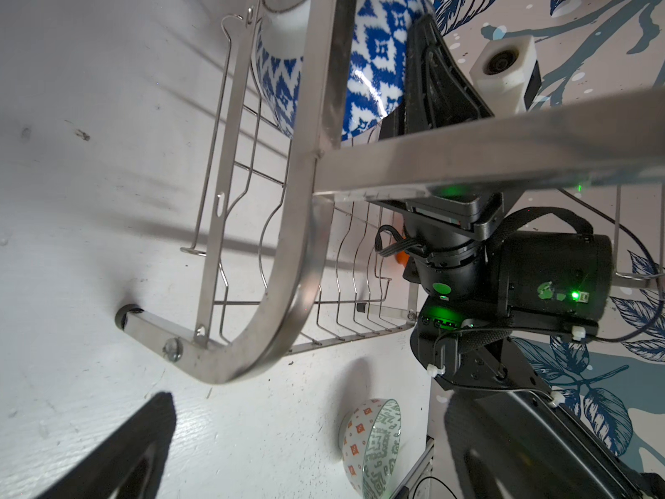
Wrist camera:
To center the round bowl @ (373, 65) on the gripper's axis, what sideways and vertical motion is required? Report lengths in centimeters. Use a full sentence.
Move the gripper 3.4 cm to the right and 9.9 cm up.

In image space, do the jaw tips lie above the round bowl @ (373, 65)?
No.

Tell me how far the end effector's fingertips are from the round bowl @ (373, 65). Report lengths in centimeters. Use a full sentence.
The separation between the fingertips and the round bowl @ (373, 65) measures 14.5 cm.

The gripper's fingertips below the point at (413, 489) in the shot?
No.

